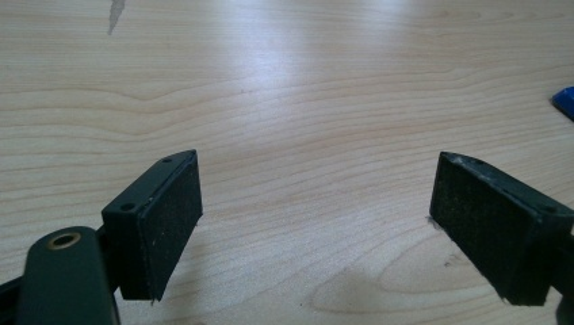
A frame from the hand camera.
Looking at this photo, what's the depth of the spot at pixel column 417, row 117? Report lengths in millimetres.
The depth is 184 millimetres.

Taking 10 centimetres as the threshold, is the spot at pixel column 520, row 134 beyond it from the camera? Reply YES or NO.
YES

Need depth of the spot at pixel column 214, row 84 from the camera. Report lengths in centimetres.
Its depth is about 17.1 centimetres.

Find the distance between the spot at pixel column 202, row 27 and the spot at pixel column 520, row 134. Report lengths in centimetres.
Roughly 22.6 centimetres.

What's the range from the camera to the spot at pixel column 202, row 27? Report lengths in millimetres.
It's about 206 millimetres away.

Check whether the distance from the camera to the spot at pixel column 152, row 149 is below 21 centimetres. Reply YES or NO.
YES

